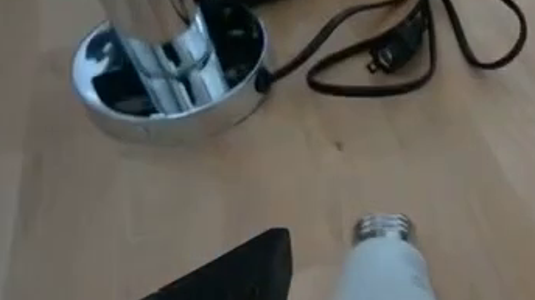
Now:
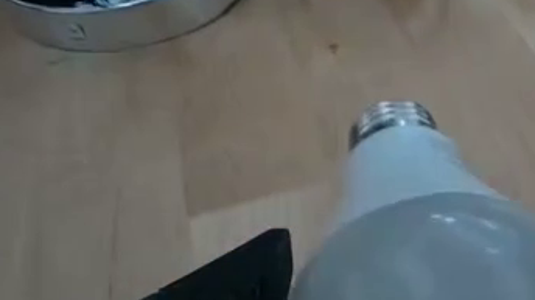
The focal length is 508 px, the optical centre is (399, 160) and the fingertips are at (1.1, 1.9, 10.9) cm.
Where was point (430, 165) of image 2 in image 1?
[399, 282]
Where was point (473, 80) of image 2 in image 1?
[446, 179]
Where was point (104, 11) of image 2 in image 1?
[165, 119]
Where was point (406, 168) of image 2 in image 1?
[383, 281]
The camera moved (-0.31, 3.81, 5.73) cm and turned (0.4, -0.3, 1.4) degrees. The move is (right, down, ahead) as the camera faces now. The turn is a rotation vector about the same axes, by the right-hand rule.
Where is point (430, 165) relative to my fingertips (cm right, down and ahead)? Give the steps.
Same point in image 1: (399, 282)
Lens distortion: small
Without the rotation = (399, 282) rotated by (-0.4, 0.3, -1.4) degrees = (405, 286)
Shift in y = 286 - 165 = 121 px
Pixels from centre = 286 - 160 = 126 px
Depth = (focal length * move down - pixels from centre * move ahead) / shift = (508 * 3.81 - 126 * 5.73) / 121 = (1935.48 - 721.98) / 121 = 1213.5 / 121 = 10.0 cm
Right of the camera = (x - centre x) * depth / focal length = (430 - 399) * 10.0 / 508 = 0.6 cm
Down from the camera = (y - centre y) * depth / focal length = (165 - 160) * 10.0 / 508 = 0.1 cm
Offset = (right, down, depth) - fingertips = (0.6, 0.1, 10.0) - (1.1, 1.9, 10.9) = (-0.5, -1.8, -0.9) cm
Between the fingers? no
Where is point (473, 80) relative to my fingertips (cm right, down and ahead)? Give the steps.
Same point in image 1: (446, 179)
Lens distortion: small
Without the rotation = (446, 179) rotated by (-0.4, 0.3, -1.4) degrees = (449, 181)
Shift in y = 181 - 80 = 101 px
Pixels from centre = 181 - 160 = 21 px
Depth = (focal length * move down - pixels from centre * move ahead) / shift = (508 * 3.81 - 21 * 5.73) / 101 = (1935.48 - 120.33) / 101 = 1815.15 / 101 = 18.0 cm
Right of the camera = (x - centre x) * depth / focal length = (473 - 399) * 18.0 / 508 = 2.6 cm
Down from the camera = (y - centre y) * depth / focal length = (80 - 160) * 18.0 / 508 = -2.8 cm
Offset = (right, down, depth) - fingertips = (2.6, -2.8, 18.0) - (1.1, 1.9, 10.9) = (1.5, -4.7, 7.1) cm
Between the fingers? no
